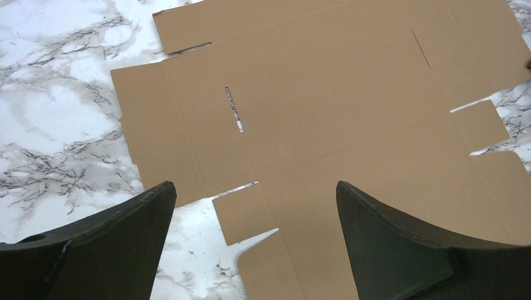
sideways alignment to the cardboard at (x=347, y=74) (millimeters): right by 110
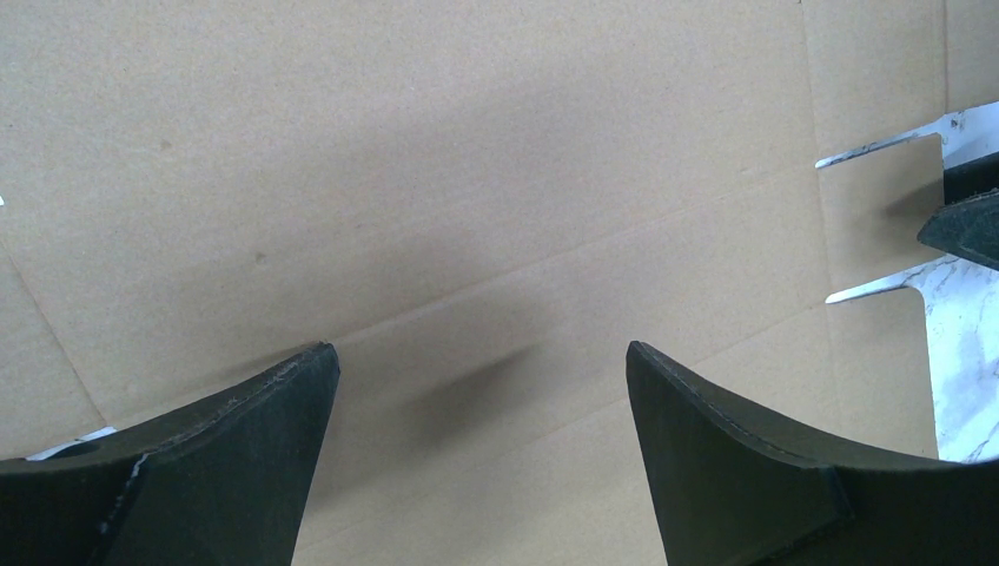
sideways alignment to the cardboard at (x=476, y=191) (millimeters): left by 1
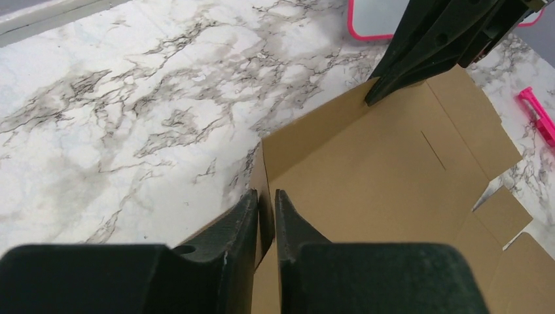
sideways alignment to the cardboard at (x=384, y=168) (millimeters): right by 117
